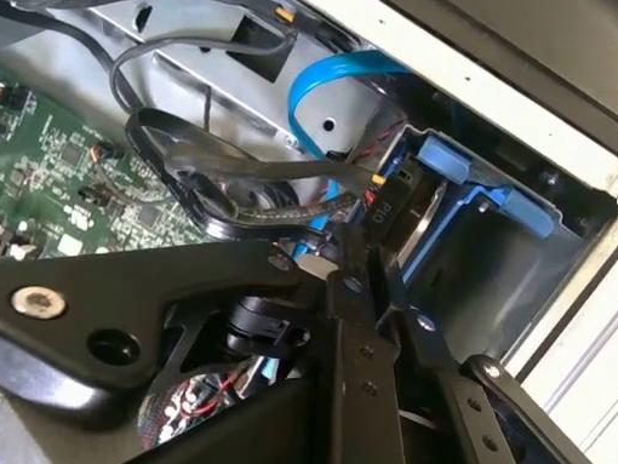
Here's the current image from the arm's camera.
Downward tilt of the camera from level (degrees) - 79 degrees
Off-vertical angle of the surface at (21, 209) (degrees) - 85 degrees
